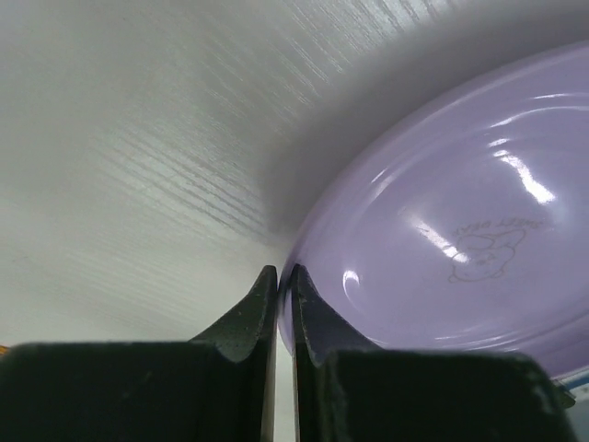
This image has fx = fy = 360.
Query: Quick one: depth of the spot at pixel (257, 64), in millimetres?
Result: 111 mm
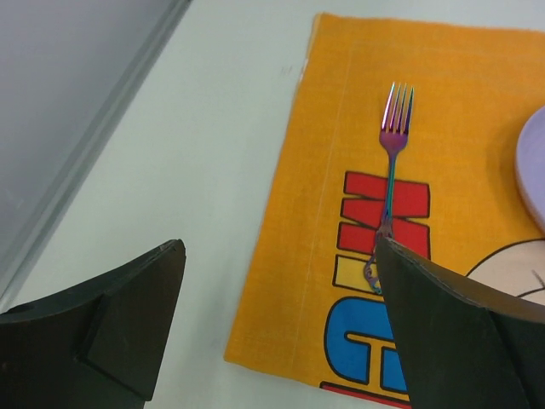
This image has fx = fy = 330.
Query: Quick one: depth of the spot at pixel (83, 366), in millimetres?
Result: 75 mm
